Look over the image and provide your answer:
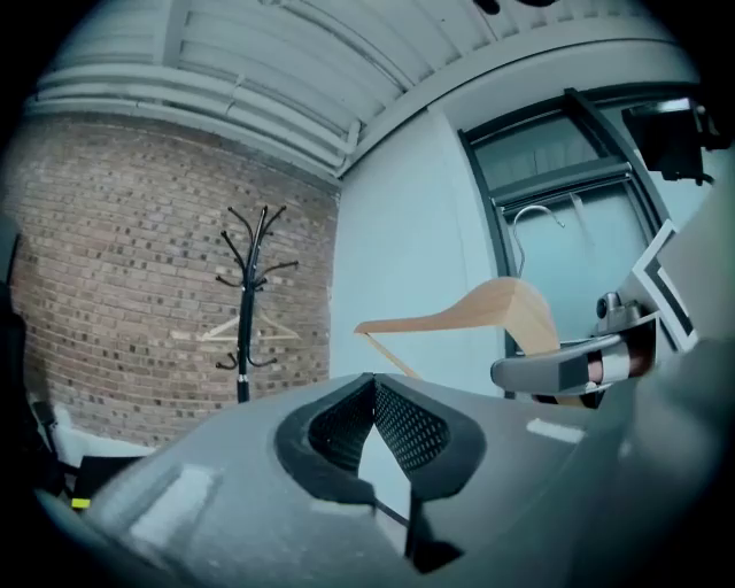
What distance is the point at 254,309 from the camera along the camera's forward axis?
3.206 ft

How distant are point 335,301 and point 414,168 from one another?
106.3cm

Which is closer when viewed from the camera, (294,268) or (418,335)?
(418,335)

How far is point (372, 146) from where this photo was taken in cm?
127.6

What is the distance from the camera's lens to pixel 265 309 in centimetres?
102.7

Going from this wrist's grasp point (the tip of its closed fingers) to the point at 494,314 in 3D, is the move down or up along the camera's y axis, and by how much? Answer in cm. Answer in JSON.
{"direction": "up", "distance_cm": 3.2}

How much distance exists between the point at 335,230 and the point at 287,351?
3.546ft

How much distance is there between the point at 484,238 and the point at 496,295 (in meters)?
0.577

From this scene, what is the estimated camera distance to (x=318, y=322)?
1.271 metres

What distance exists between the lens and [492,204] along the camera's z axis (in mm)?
756

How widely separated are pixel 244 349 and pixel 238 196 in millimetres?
1047

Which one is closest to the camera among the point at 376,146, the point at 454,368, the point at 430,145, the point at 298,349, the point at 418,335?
the point at 454,368

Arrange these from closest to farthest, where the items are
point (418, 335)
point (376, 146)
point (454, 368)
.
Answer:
point (454, 368) → point (418, 335) → point (376, 146)

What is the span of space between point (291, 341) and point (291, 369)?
19.3cm

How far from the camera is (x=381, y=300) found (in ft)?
3.119

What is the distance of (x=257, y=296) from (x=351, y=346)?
0.690m

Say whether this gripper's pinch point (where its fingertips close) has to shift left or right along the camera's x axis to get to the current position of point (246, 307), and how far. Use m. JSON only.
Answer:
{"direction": "left", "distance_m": 0.506}

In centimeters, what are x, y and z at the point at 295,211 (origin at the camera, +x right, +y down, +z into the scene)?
(-58.2, -63.6, 124.5)

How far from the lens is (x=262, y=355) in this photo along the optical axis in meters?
0.967

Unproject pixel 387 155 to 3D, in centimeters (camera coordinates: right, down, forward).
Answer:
(14.3, -104.4, 112.1)

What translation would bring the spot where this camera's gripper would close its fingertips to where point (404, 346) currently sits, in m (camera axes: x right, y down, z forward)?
(0.161, 0.204, 0.673)

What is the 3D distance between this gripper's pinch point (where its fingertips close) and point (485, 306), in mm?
118

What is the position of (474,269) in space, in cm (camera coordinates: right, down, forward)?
(40.0, -8.5, 59.3)

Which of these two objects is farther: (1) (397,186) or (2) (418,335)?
(1) (397,186)

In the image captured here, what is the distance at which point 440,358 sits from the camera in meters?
0.643

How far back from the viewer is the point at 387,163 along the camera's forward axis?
1.101 metres

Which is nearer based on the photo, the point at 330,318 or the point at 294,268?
the point at 294,268
